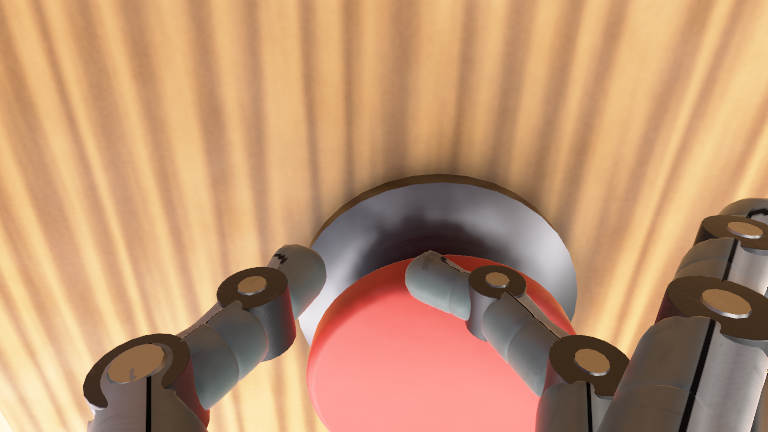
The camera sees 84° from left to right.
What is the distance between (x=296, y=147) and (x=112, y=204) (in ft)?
0.251

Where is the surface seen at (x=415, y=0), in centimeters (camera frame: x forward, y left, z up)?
(13.0, -1.0, 6.5)

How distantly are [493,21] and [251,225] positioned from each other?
11.2 cm

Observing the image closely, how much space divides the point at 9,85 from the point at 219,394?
0.136 meters

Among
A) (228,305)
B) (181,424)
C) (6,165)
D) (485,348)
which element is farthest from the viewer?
(6,165)

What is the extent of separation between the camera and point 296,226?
0.168 metres

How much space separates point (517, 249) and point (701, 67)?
81mm

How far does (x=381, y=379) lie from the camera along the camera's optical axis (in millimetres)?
136

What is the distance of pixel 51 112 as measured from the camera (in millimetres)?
149

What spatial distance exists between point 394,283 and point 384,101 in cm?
6.2

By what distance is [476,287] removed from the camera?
0.101 meters

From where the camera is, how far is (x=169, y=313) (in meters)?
0.189

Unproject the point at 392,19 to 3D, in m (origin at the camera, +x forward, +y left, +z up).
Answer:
(0.133, -0.003, 0.061)

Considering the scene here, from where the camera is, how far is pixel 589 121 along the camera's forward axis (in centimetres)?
14.6

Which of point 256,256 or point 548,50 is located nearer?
point 548,50

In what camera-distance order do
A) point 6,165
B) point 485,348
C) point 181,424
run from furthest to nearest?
point 6,165 > point 485,348 > point 181,424

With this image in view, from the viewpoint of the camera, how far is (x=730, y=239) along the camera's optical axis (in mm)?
79

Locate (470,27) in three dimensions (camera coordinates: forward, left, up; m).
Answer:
(0.133, -0.027, 0.058)

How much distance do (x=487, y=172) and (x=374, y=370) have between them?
78 millimetres

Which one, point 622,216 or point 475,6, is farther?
point 622,216

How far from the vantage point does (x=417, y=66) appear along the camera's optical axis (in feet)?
0.457

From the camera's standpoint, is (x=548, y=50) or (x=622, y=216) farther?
(x=622, y=216)

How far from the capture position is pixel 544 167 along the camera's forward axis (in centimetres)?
15.4
